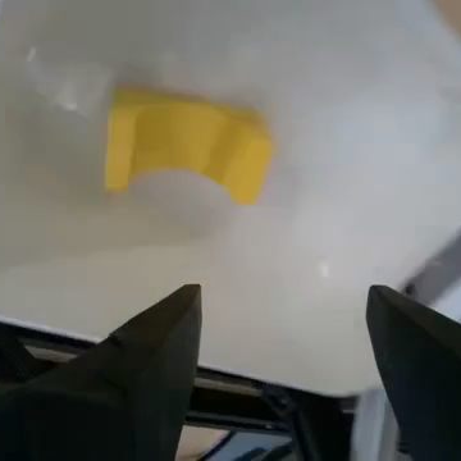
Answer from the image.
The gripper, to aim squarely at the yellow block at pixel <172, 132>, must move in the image up.
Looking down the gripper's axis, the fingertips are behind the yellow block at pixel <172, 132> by 8 cm.
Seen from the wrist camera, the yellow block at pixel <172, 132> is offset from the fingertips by 5 cm to the left.
